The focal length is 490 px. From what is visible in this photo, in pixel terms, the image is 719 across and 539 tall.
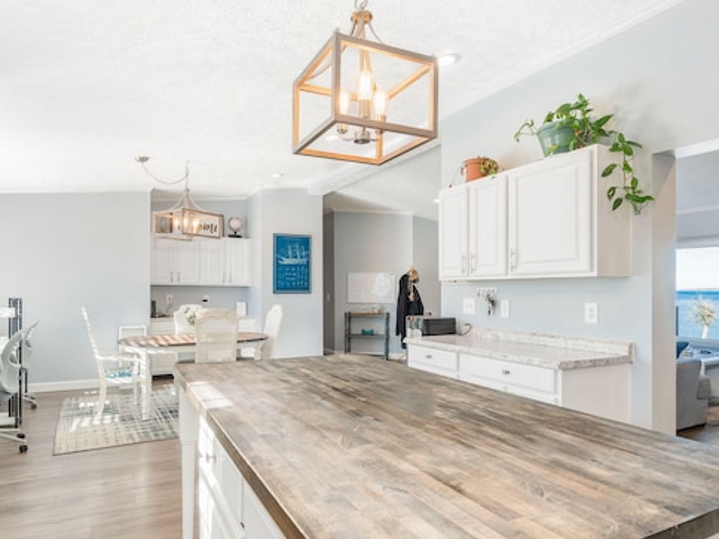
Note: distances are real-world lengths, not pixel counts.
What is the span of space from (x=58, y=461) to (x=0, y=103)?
251 centimetres

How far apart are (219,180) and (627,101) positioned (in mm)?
4584

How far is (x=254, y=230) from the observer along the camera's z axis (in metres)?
6.82

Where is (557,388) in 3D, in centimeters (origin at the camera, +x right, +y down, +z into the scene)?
(95, 57, 241)

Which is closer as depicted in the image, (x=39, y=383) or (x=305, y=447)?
(x=305, y=447)

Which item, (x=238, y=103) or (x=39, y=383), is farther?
(x=39, y=383)

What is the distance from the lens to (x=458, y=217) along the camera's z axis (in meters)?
3.44

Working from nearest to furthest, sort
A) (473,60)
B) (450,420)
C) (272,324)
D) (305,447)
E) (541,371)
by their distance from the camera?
(305,447)
(450,420)
(541,371)
(473,60)
(272,324)

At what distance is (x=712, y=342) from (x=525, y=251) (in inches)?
234

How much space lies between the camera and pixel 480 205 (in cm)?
326

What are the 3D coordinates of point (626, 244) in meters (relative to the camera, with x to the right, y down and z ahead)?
(1.39, -0.13, 2.67)

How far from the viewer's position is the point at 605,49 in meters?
2.81

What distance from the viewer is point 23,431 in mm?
3955

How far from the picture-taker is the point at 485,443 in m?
1.12

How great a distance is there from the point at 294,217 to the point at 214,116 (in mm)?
3027

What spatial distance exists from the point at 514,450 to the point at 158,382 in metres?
6.02

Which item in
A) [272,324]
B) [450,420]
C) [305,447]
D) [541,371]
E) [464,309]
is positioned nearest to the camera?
[305,447]

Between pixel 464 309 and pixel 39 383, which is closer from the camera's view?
pixel 464 309

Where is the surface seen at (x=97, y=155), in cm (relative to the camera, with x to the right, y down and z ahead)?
(-250, -109, 455)

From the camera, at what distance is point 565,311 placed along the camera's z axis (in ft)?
10.0

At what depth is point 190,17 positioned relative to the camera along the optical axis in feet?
7.81

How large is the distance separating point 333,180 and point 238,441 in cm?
527

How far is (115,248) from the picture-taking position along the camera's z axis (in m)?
6.00
